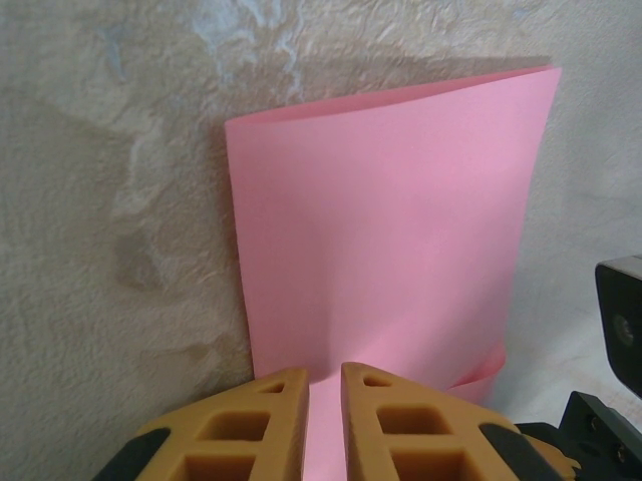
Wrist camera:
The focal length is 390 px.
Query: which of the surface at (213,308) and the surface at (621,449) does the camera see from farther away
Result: surface at (621,449)
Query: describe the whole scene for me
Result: A pink sheet of paper, folded over, lies on a mottled, off-white and beige surface. Two yellow-orange gripper fingers with cutouts reach in from the bottom edge, over the lower part of the sheet. Some black hardware is visible at the right edge.
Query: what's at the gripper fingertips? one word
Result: Paper
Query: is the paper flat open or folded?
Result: Folded over
